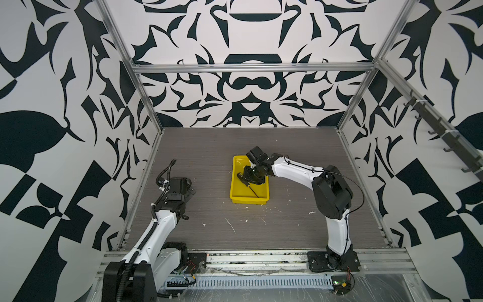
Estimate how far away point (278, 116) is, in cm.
121.7
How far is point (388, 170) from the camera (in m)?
0.874
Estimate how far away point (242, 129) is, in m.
1.259
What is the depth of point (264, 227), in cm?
84.5
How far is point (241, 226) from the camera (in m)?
0.851
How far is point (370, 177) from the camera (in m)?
1.000
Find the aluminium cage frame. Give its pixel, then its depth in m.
(432, 111), 0.659 m
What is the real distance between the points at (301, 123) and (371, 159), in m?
0.445
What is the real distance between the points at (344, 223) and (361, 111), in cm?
75.7
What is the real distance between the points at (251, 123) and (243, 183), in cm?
45.4
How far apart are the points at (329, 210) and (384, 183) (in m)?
0.563
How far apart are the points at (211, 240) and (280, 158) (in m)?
0.464
